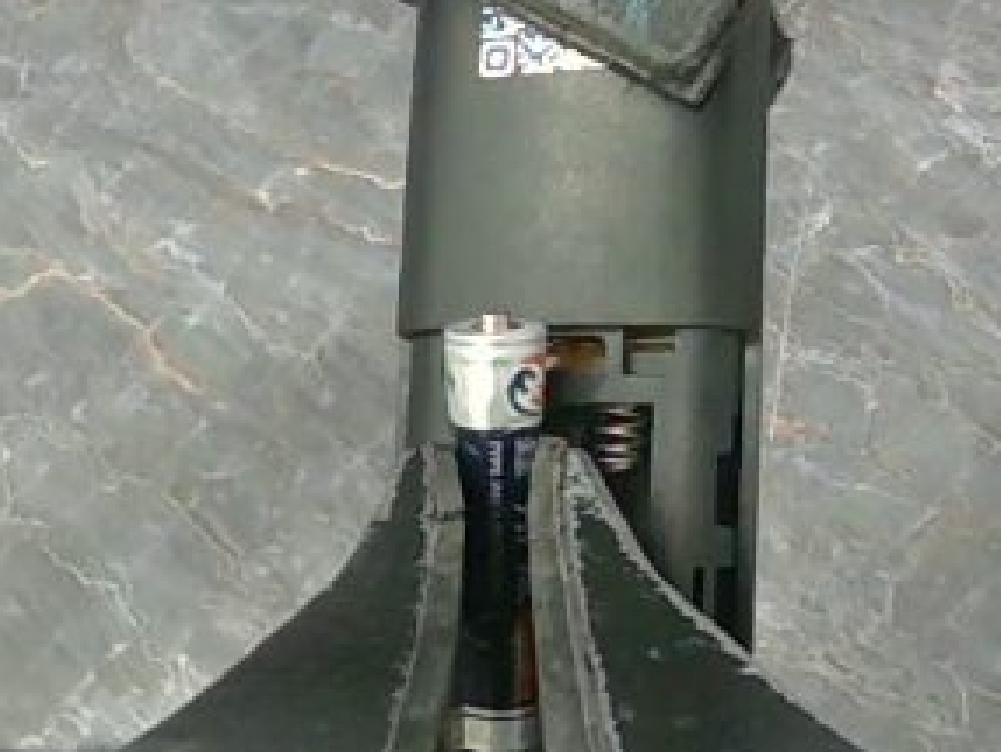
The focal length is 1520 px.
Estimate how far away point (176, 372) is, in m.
0.490
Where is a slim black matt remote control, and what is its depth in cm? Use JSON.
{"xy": [586, 162], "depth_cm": 15.3}
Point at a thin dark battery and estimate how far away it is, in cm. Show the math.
Position in the image: (502, 400)
Opposite edges: (495, 316), (495, 750)
Size in the image = 750 - 316 = 434 px
Physical size: about 4.0 cm
Distance from the camera = focal length * physical size / size in the image = 1520 * 4.0 / 434 = 14.0 cm
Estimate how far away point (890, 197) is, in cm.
48.2
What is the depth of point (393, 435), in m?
0.464
